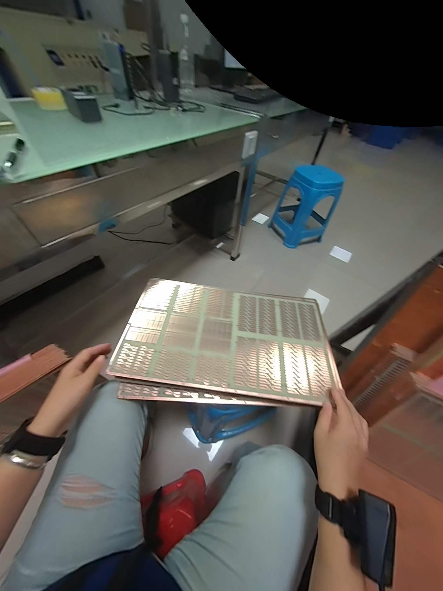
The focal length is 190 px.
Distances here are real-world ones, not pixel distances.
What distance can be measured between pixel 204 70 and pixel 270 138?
55.0 cm

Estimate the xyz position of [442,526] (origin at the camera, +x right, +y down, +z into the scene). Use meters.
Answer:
(0.465, 0.487, 0.397)

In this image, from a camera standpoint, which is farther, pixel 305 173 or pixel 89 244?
pixel 305 173

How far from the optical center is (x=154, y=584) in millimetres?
279

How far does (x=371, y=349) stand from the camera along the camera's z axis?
1.608ft

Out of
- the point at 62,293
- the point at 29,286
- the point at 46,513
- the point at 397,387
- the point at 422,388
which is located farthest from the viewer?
the point at 62,293

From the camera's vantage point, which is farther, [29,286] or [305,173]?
[305,173]

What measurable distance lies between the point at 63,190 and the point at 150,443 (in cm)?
79.6

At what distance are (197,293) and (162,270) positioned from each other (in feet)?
2.464

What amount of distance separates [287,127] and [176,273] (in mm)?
958

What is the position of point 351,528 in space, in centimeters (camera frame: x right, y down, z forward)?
(15.5, 27.9, 22.6)

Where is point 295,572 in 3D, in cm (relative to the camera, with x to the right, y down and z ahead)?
(11.1, 41.7, 28.2)

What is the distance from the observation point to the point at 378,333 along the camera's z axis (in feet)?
1.585

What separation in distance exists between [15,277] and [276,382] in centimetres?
108.4

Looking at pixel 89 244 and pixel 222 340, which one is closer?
pixel 222 340

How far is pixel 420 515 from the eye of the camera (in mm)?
407

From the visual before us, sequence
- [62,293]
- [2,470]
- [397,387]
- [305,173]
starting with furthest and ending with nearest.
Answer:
[305,173] → [62,293] → [397,387] → [2,470]

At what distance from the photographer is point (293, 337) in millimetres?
441

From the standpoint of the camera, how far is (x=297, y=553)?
11.24 inches

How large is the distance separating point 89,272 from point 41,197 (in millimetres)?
891

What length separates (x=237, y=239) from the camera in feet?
4.035

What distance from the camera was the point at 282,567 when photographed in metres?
0.277

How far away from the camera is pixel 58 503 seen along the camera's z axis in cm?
29.2
